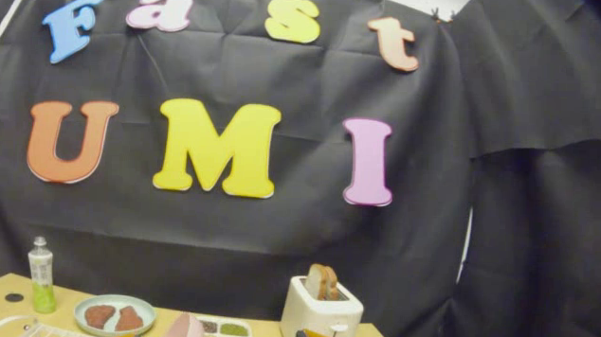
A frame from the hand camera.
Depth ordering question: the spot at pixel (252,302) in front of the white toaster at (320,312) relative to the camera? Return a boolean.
false

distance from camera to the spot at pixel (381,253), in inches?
I'd say 35.4 inches.

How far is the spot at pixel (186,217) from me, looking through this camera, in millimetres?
It's 781 millimetres away.

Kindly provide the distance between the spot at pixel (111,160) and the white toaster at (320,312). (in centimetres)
Just about 71.2 centimetres.

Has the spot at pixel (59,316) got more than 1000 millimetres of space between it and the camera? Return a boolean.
false

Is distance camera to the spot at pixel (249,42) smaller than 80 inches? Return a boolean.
true

